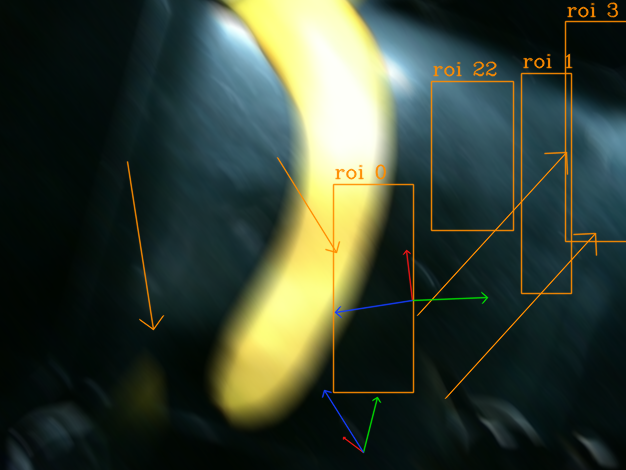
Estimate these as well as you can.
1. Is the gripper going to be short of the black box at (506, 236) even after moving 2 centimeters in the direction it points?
yes
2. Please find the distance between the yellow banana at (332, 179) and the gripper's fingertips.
~6.9 centimeters
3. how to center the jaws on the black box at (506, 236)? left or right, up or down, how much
9.4 centimeters right / 4.0 centimeters up
